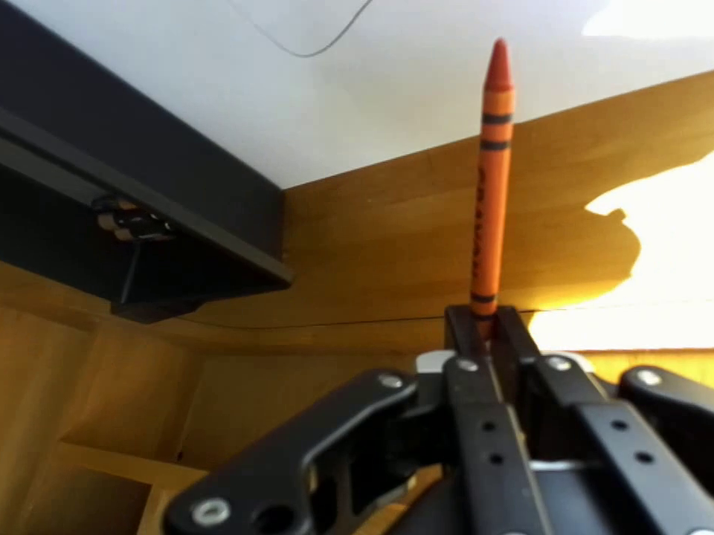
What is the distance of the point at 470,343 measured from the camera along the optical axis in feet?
0.46

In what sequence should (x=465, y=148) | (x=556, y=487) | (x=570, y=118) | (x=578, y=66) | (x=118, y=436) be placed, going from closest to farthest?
1. (x=556, y=487)
2. (x=578, y=66)
3. (x=570, y=118)
4. (x=465, y=148)
5. (x=118, y=436)

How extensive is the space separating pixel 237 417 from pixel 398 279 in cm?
32.5

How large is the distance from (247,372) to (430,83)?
492 millimetres

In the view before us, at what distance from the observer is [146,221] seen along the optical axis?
1.048ft

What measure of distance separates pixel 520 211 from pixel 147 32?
17.5 cm

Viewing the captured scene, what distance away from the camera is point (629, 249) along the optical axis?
0.27 meters

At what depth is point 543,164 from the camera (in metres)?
0.22

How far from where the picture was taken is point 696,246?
25.8 cm

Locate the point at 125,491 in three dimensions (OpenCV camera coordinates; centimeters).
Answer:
(-24.6, 23.9, 59.5)

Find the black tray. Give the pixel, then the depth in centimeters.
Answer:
[206,149], 25.1 centimeters

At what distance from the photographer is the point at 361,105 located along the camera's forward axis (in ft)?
0.70

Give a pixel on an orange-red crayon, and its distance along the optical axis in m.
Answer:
(495, 186), 0.133 m

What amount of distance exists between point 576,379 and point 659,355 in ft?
0.95

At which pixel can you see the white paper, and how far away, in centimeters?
[414,97], 20.3 centimeters

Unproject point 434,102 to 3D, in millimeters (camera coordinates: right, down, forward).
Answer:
(29, -62, 203)

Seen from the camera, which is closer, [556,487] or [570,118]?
[556,487]

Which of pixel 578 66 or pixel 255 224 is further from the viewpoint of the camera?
pixel 255 224

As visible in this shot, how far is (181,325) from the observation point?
600 millimetres

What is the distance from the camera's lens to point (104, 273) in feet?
1.19
